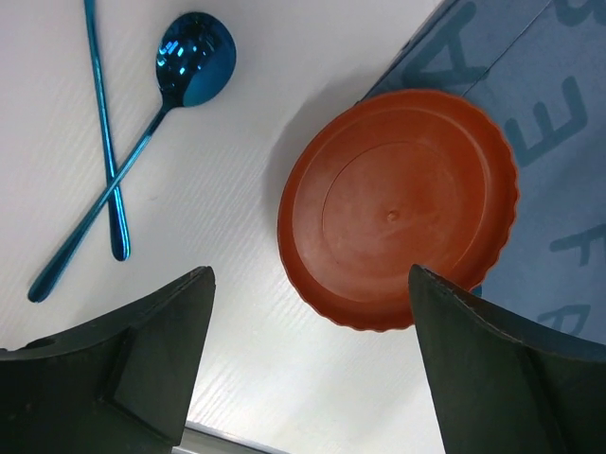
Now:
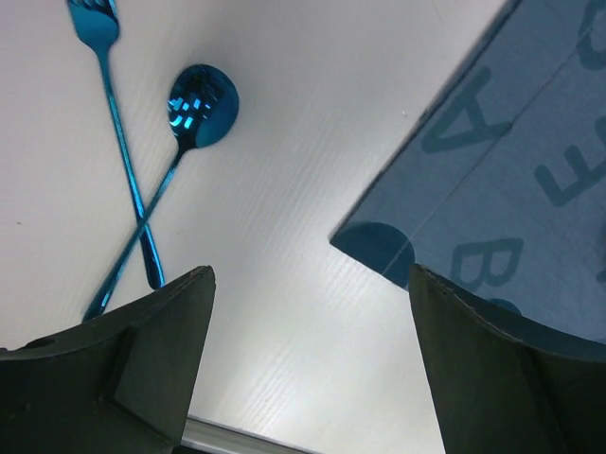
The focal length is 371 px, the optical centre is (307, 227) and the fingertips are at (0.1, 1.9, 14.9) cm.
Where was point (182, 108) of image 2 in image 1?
[176, 53]
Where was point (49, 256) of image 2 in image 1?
out of view
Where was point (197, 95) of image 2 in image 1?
[194, 41]
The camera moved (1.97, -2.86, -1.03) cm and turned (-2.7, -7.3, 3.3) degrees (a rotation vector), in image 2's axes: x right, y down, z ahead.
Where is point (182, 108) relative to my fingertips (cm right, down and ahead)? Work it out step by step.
Match in image 1: (176, 53)
Lens distortion: small
With the camera's turn undone = (176, 53) rotated by (2.7, 7.3, -3.3) degrees = (215, 45)
Shift in y = 45 − 108 = -63 px
Pixels from centre = 45 − 227 = -182 px
Depth = (focal length × move down − pixels from centre × move ahead) / shift = (371 × (-2.86) − (-182) × (-1.03)) / (-63) = (-1061.06 − 187.46) / (-63) = -1248.52 / (-63) = 19.8 cm
Right of the camera = (x − centre x) × depth / focal length = (182 − 307) × 19.8 / 371 = -6.7 cm
Down from the camera = (y − centre y) × depth / focal length = (108 − 227) × 19.8 / 371 = -6.4 cm
From the fingertips = (right, down, depth) − fingertips = (-6.7, -6.4, 19.8) − (0.1, 1.9, 14.9) = (-6.8, -8.3, 4.9) cm
Would the fingertips close on that exact spot? no
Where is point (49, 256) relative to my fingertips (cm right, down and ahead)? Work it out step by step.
Match in image 1: out of view, so can't triangulate
Estimated depth ≈ 25.2 cm
Right of the camera ≈ -17.8 cm
Down from the camera ≈ 2.0 cm
From the fingertips = (right, down, depth) − fingertips = (-17.8, 2.0, 25.2) − (0.1, 1.9, 14.9) = (-17.9, 0.1, 10.3) cm
Would the fingertips close on that exact spot? no
